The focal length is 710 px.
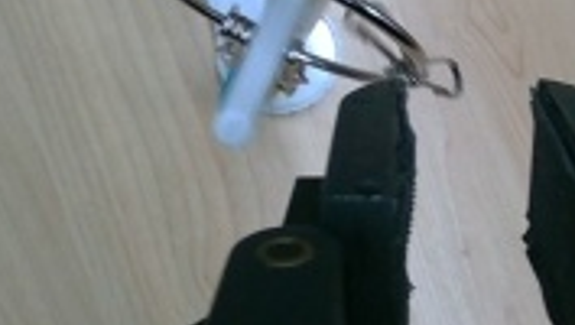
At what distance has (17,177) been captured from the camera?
0.342 metres

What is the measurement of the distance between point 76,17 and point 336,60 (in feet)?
0.402

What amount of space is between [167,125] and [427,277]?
14.6 centimetres

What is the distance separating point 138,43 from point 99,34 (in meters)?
0.018

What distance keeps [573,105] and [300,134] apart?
26.2 centimetres

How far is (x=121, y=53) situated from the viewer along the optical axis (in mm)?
346

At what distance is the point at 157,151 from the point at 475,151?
156mm

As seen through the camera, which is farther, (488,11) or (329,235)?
(488,11)

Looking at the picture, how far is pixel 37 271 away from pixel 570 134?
0.300 metres

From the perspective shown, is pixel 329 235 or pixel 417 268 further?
pixel 417 268

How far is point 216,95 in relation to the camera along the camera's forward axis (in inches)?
13.71

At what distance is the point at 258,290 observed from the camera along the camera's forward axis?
67 millimetres

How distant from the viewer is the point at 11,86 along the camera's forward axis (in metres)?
0.343

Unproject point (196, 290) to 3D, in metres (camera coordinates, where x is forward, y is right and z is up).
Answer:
(0.346, -0.040, -0.058)

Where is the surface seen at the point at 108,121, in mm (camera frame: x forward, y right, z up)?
(345, -80, 20)

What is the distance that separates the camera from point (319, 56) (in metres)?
0.340

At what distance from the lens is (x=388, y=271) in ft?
0.253

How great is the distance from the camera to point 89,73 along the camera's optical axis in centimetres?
34.5

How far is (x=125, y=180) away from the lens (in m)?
0.345

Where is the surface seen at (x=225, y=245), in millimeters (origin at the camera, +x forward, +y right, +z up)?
(347, -27, -38)
